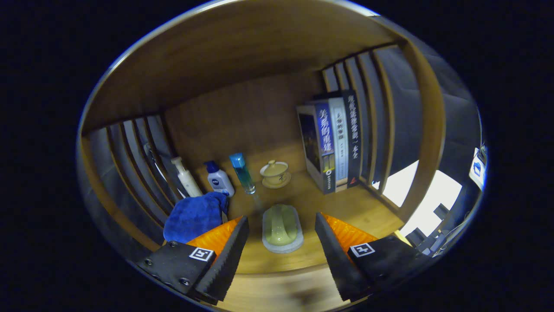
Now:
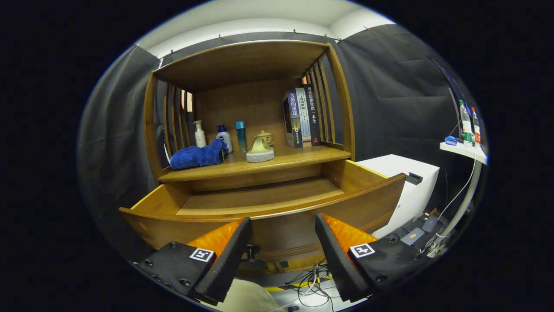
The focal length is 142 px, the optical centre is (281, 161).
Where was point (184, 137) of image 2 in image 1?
[165, 188]
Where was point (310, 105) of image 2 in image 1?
[352, 131]
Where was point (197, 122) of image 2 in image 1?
[176, 161]
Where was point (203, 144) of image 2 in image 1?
[196, 192]
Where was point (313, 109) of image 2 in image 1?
[356, 136]
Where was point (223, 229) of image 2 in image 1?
on the gripper
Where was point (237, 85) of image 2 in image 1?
[220, 89]
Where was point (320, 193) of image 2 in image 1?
hidden
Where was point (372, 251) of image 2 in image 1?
on the gripper
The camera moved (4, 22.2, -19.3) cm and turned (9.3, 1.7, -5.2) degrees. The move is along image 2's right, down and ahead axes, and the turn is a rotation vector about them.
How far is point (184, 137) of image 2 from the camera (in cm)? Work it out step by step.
Match in image 1: (165, 188)
Lens distortion: too large to triangulate
Estimated depth ≈ 47.1 cm
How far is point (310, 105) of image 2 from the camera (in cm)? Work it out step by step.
Match in image 1: (352, 131)
Lens distortion: too large to triangulate
Estimated depth ≈ 47.7 cm
